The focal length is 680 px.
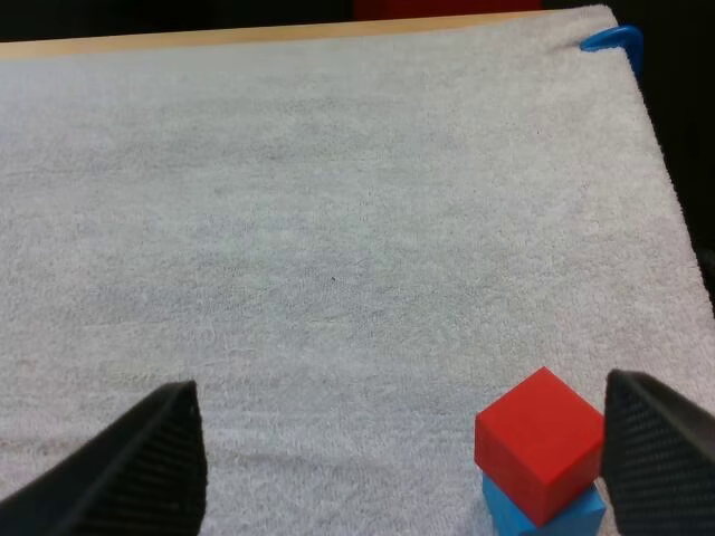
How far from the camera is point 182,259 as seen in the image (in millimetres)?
480

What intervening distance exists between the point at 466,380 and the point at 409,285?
82 millimetres

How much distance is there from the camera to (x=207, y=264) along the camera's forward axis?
47.4 centimetres

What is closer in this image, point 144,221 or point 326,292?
point 326,292

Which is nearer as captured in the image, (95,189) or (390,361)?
(390,361)

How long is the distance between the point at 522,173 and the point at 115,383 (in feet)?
1.038

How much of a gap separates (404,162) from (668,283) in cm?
21.3

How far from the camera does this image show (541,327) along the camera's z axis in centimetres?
40.3

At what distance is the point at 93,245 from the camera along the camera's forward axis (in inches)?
19.71

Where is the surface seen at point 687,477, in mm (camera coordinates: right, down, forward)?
(41, 25, 87)

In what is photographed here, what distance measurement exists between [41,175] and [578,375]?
0.453m

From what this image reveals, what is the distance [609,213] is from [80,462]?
0.437 metres

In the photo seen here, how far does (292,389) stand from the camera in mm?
391

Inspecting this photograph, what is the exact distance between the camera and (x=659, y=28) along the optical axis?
895mm

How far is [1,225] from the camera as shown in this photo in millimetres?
529

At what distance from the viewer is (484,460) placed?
0.288 m

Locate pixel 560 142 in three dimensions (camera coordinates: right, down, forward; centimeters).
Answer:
(15.0, -10.5, 52.8)

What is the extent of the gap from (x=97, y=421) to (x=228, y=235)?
0.162m

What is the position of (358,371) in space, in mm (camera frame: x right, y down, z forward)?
(-4, 54, 394)

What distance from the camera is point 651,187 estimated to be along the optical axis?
48.1cm

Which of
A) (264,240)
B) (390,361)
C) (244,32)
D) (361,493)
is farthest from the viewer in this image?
(244,32)

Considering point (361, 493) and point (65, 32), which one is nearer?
point (361, 493)

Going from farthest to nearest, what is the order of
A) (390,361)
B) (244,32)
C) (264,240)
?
1. (244,32)
2. (264,240)
3. (390,361)
